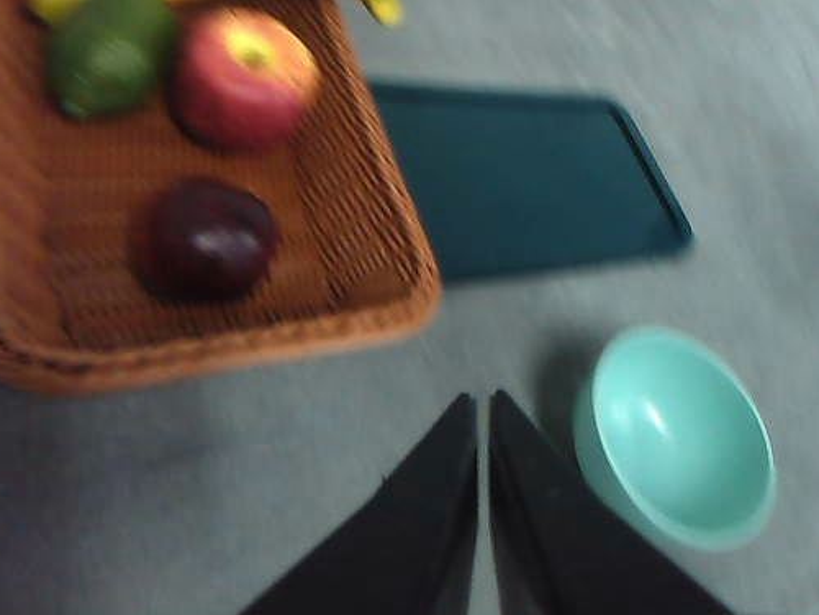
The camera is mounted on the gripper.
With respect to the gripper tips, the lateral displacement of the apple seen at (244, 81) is 120 mm to the left.
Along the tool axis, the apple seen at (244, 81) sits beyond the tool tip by 269 mm.
